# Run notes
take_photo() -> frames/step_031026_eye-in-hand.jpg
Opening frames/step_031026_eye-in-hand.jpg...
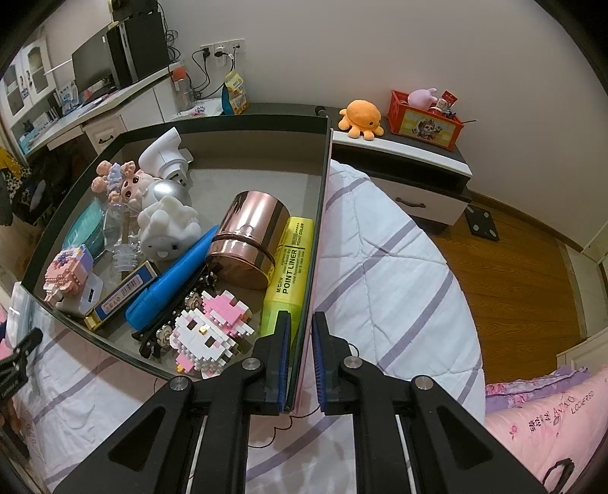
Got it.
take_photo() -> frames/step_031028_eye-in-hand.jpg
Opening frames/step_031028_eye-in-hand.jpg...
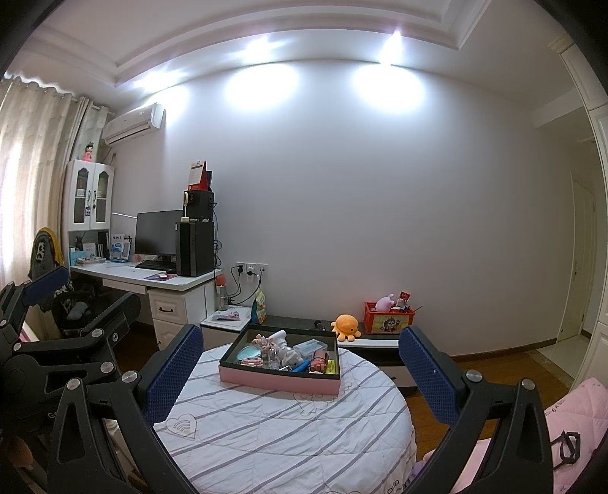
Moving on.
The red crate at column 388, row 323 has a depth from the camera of 143.1 centimeters.
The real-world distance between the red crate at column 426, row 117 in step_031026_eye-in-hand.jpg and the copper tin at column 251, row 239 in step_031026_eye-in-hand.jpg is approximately 103.4 centimeters.
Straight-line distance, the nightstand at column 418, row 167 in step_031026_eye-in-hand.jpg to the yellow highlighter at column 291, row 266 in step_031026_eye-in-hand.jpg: 94.2 centimeters.
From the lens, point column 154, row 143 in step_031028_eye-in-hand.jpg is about 173.2 centimeters away.
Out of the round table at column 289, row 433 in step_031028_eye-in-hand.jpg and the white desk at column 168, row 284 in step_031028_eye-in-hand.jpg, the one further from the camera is the white desk.
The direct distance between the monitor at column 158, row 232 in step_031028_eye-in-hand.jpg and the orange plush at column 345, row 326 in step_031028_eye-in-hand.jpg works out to 156.2 centimeters.
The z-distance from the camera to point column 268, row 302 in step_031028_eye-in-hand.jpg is 173.3 centimeters.
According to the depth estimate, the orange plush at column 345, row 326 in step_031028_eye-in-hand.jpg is 138.8 centimeters from the camera.
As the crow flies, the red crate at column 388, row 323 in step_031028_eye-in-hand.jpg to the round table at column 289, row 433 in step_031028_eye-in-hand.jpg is 125.5 centimeters.
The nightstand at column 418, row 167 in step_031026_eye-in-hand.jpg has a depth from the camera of 84.2 centimeters.
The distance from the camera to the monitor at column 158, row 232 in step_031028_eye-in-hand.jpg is 162.7 centimeters.
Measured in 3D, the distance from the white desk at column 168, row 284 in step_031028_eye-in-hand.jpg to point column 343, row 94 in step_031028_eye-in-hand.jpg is 184.6 centimeters.
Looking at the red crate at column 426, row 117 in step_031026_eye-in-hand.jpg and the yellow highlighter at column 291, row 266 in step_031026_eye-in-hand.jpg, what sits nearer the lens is the yellow highlighter.
